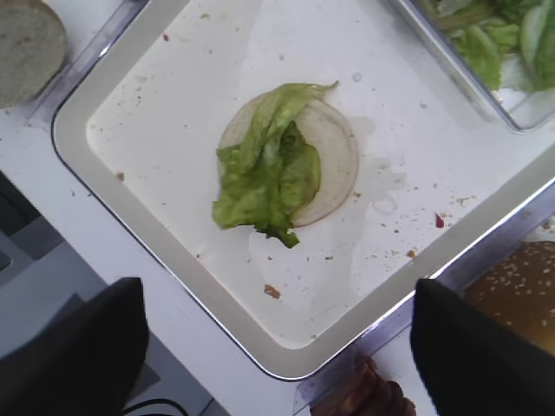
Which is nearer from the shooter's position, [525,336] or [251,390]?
[525,336]

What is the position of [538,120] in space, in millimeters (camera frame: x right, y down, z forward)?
(159, -46, 264)

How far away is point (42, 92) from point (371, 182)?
0.245 m

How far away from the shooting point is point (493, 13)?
9.86 inches

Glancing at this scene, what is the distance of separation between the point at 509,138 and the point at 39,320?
52.3cm

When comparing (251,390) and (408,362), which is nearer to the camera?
(408,362)

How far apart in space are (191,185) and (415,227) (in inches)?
6.35

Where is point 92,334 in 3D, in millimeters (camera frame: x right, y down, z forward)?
(-39, 29, 89)

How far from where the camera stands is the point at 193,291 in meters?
0.298

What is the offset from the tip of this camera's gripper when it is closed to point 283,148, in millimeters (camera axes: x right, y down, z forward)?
(2, -61, 136)

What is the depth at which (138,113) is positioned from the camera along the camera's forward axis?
307mm

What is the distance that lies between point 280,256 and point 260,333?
0.061 meters

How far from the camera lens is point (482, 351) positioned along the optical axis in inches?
3.26

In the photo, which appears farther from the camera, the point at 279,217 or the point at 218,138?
the point at 218,138

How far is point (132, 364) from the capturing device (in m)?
0.109

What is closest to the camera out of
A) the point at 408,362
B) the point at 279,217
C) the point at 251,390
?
the point at 279,217

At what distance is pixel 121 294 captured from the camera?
0.343 ft

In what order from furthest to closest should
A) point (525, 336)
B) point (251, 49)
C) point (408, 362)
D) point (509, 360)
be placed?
point (408, 362)
point (251, 49)
point (525, 336)
point (509, 360)

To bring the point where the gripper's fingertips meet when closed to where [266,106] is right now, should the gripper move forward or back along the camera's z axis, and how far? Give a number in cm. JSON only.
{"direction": "forward", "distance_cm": 13.5}

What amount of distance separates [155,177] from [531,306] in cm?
24.8

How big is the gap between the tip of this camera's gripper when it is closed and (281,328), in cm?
20.8

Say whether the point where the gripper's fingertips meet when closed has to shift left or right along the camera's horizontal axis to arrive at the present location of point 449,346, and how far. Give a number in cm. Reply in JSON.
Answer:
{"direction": "right", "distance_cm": 3.8}

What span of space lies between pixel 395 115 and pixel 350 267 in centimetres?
10.9

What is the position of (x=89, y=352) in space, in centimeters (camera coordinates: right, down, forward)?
(-3.9, 3.3, 8.8)

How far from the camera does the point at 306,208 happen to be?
27.8 cm

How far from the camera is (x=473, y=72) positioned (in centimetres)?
22.3

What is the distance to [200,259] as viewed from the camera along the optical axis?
318 mm
